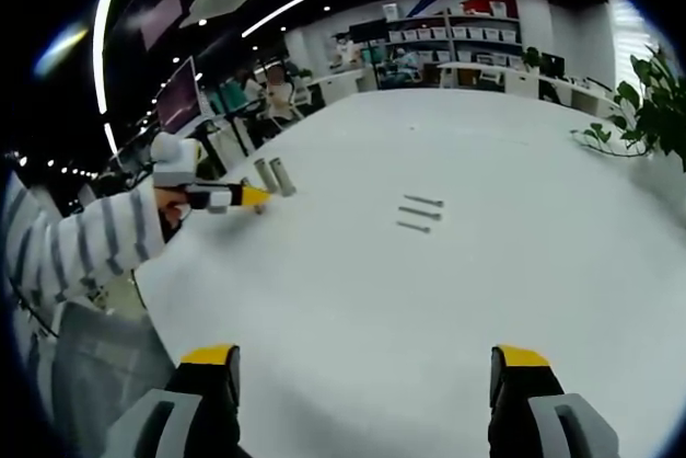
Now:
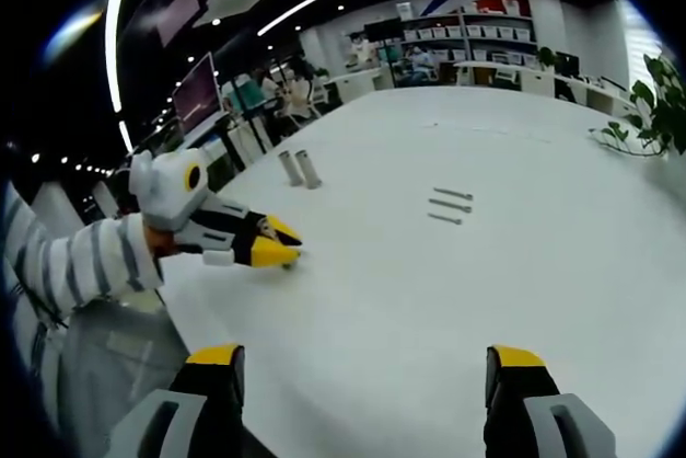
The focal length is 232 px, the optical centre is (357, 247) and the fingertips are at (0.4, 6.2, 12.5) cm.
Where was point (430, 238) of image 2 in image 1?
[400, 247]
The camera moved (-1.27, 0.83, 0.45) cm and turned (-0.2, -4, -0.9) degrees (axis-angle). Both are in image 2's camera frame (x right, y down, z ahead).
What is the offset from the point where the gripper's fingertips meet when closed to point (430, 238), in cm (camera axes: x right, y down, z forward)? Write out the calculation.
Same point in image 1: (400, 247)
Lens distortion: too large to triangulate
Depth by eye: about 22.5 cm
Right of the camera: about 7.3 cm
Down from the camera: about -0.8 cm
From the fingertips = (right, down, depth) - fingertips = (7.3, -0.8, 22.5) - (0.4, 6.2, 12.5) = (6.9, -7.0, 10.0) cm
Would the fingertips close on that exact spot? no
